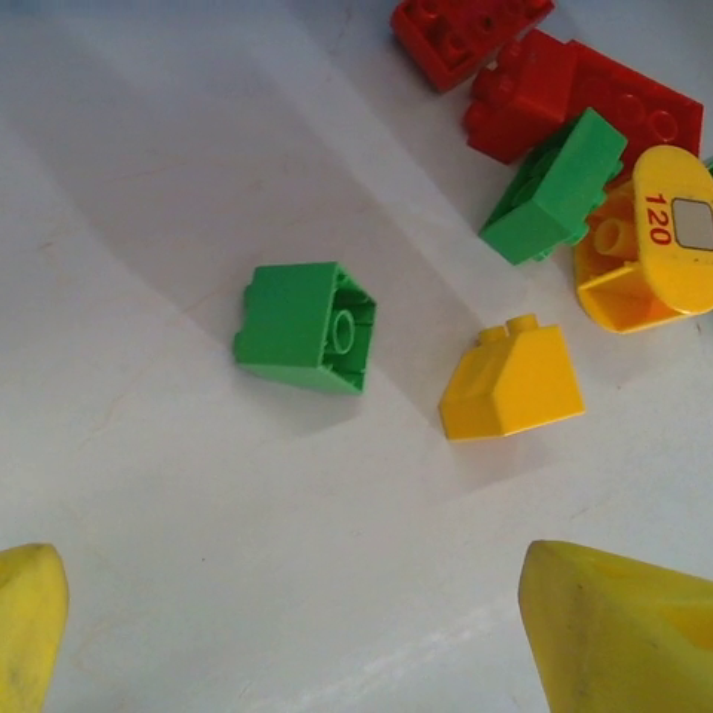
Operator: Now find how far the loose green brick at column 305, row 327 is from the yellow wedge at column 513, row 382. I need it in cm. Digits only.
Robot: 6.5
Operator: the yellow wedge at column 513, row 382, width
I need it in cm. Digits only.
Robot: 4.2
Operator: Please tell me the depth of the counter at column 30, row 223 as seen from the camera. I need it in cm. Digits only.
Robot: 17.6
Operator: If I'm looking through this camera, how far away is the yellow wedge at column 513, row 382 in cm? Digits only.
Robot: 17.4
